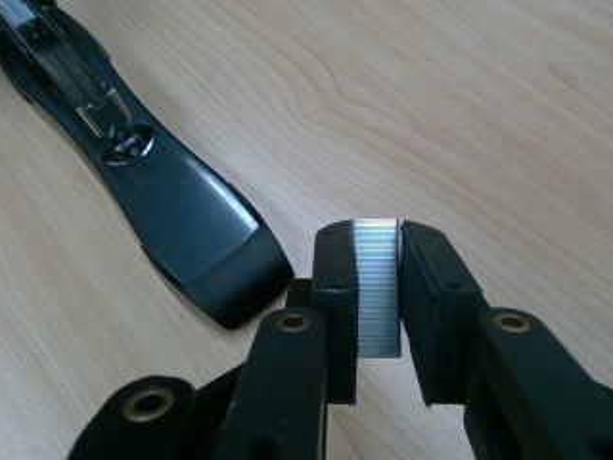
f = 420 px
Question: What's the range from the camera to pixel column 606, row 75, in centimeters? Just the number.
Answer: 23.5

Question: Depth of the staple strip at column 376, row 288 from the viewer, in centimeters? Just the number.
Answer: 9.9

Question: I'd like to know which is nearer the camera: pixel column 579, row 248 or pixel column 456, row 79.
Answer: pixel column 579, row 248

